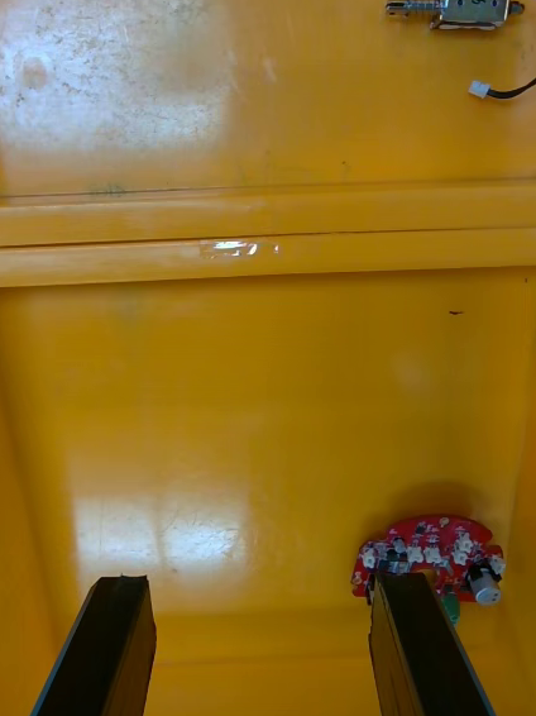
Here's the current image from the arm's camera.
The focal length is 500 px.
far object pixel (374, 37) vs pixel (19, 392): pixel (19, 392)
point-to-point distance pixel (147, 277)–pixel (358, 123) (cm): 13.1
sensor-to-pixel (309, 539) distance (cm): 31.1
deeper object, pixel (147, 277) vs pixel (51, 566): pixel (51, 566)
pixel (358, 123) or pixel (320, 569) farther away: pixel (320, 569)
